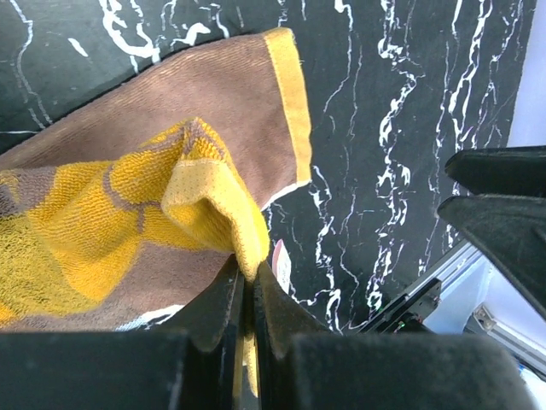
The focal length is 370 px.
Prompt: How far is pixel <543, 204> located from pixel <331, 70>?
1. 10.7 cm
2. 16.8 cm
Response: 2. 16.8 cm

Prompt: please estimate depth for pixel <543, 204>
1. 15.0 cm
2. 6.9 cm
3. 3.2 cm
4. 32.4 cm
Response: 1. 15.0 cm

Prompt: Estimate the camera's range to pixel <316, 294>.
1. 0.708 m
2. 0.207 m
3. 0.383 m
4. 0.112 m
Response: 3. 0.383 m

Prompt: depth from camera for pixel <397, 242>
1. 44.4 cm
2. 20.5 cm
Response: 1. 44.4 cm

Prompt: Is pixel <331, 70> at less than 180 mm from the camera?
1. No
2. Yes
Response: 1. No

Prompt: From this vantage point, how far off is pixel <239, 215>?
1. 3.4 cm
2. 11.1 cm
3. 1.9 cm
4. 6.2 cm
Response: 2. 11.1 cm

